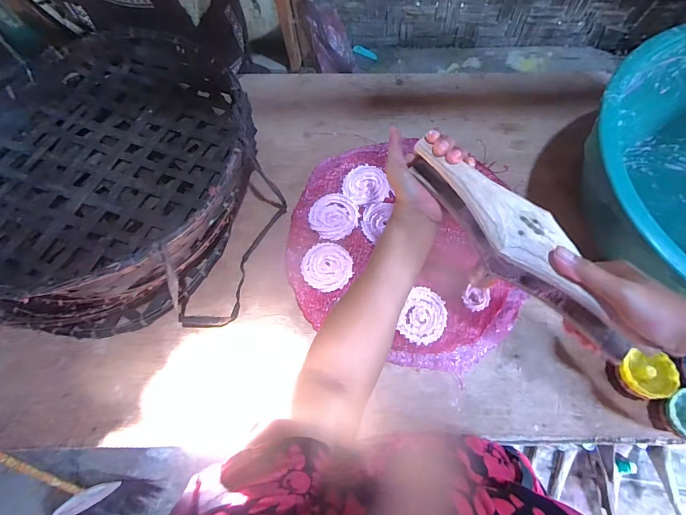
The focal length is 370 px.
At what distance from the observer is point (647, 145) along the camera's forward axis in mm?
594

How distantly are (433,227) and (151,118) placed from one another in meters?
0.519

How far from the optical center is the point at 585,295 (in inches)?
12.82

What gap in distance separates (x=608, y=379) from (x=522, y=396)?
0.122 m

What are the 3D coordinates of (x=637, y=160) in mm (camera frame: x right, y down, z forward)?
(508, -167, 593)

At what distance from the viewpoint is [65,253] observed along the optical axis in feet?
1.827

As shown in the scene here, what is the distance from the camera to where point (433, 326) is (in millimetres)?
522

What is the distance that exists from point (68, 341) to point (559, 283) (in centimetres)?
64.4

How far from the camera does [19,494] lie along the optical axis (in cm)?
135.8

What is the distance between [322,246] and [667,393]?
1.605 ft

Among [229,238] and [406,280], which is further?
[229,238]

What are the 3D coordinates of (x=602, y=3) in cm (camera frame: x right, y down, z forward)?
(54.1, -53.0, 70.1)

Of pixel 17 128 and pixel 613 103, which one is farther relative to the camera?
pixel 17 128

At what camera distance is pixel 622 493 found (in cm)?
91.8

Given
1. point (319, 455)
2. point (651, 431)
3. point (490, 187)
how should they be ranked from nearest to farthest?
point (319, 455) < point (490, 187) < point (651, 431)

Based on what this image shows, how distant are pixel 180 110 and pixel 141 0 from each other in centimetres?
17.5

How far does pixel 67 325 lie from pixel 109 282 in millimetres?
143

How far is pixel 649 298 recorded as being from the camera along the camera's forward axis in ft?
0.946

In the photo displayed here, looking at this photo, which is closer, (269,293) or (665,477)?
(269,293)

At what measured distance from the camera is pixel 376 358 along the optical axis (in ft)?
1.336

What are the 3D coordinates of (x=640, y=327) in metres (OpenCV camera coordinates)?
(0.253, 0.059, 0.301)

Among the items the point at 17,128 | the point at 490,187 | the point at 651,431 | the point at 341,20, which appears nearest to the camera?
the point at 490,187

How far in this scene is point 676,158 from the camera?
0.587 meters
